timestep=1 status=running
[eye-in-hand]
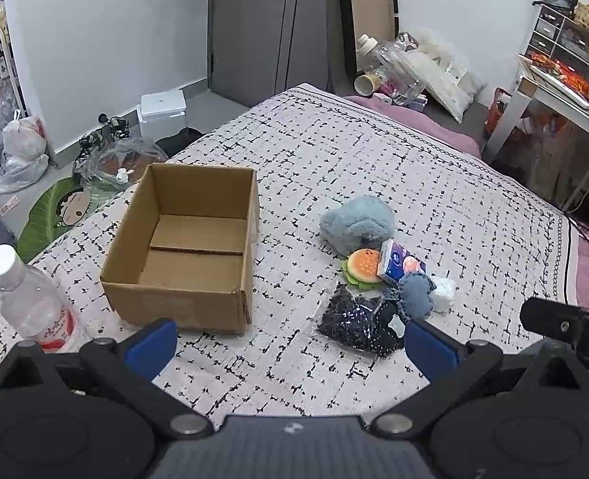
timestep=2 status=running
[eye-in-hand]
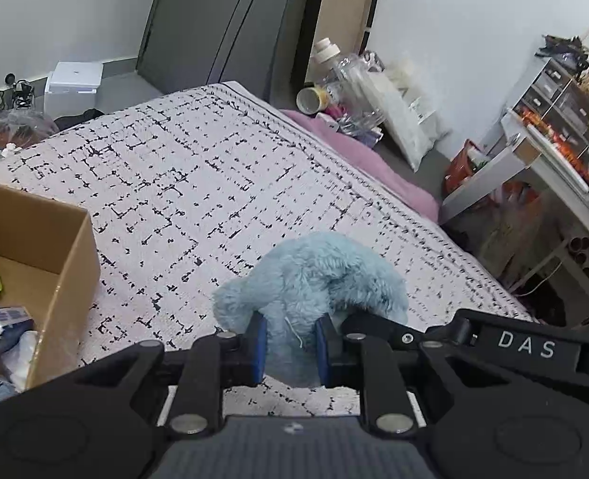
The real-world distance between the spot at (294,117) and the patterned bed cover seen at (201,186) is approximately 31.5 cm.
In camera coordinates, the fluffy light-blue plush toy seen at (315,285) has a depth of 14.0 cm.
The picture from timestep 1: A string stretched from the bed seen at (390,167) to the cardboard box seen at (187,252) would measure 39.5 cm.
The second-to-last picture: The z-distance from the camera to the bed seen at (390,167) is 62.9 cm.
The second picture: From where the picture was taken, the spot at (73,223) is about 21.8 cm away.
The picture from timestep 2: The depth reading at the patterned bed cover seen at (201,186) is 40.8 cm.
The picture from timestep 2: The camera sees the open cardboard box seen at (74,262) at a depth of 19.4 cm.
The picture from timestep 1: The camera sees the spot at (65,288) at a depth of 39.2 cm.
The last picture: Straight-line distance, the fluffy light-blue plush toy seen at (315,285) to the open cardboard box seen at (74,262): 15.9 cm.
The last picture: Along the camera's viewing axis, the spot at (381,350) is 9.4 cm out.
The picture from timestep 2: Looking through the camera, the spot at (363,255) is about 15.5 cm away.
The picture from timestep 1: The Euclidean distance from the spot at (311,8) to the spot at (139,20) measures 71.9 cm.
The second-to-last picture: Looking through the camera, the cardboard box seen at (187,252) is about 46.1 cm away.
